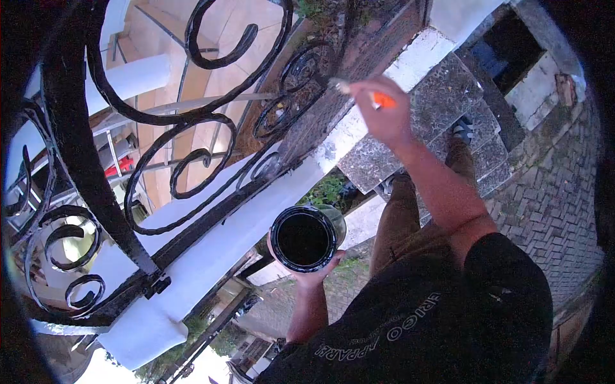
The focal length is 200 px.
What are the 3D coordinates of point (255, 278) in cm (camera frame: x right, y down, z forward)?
(-124.1, 184.0, 429.2)

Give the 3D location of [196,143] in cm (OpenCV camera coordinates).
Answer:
(-95.0, -48.7, 144.4)

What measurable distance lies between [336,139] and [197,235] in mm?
760

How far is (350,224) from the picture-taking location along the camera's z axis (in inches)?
81.58

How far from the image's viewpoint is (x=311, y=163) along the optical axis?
1.02 metres

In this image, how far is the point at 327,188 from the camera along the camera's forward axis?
7.425 feet

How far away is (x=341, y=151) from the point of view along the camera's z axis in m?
0.97

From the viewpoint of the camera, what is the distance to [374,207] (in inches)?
73.48

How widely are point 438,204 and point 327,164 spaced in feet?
2.60

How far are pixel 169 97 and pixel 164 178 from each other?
52.07 inches

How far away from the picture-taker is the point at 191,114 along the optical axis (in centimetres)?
17.4

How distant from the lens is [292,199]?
3.042 ft

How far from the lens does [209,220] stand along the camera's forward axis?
496mm

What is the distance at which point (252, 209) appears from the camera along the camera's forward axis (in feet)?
2.44

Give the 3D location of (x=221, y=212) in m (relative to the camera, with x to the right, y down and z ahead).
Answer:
(-0.253, 0.036, 0.539)
